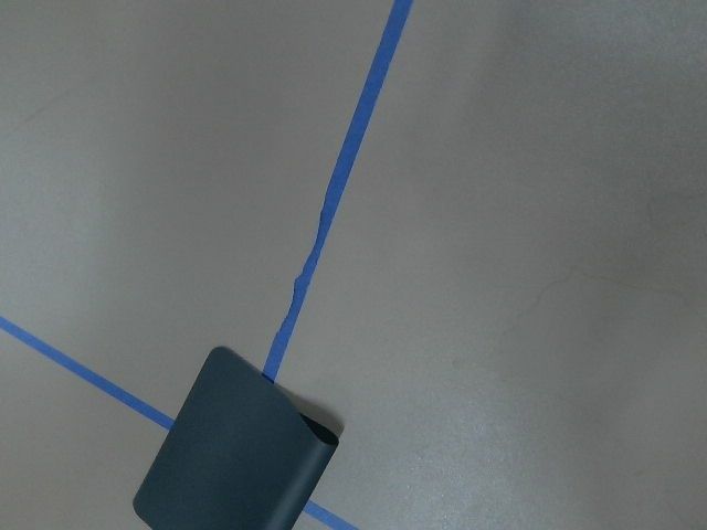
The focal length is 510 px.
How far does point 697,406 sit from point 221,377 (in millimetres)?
276

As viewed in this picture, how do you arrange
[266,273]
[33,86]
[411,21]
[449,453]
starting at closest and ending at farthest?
[411,21], [449,453], [266,273], [33,86]

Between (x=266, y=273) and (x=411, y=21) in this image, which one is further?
(x=266, y=273)

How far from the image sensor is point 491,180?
0.271 metres

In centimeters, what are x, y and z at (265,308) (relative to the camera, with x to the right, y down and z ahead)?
(-5.6, 2.9, 32.7)

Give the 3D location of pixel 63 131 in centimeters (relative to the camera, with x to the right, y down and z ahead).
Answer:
(-20.5, -9.3, 35.9)

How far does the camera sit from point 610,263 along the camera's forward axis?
0.259 m

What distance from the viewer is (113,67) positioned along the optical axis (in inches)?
13.33

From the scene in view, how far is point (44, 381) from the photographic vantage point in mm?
399

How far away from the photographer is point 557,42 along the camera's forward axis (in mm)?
252

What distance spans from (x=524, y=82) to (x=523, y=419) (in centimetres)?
18.1

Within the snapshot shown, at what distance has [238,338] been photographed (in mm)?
337

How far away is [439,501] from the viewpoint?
1.009ft

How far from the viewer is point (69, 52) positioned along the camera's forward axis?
1.142 feet

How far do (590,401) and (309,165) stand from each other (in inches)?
8.04

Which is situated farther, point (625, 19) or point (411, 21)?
point (411, 21)

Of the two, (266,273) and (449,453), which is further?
(266,273)

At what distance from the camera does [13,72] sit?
0.367 meters

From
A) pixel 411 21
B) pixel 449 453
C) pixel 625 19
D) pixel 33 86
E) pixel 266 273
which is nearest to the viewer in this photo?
pixel 625 19

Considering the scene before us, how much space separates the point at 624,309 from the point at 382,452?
162 mm

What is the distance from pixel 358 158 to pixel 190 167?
11.4 centimetres

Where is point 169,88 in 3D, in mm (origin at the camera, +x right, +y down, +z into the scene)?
(-118, -112, 327)

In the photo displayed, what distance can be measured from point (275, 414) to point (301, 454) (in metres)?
0.029
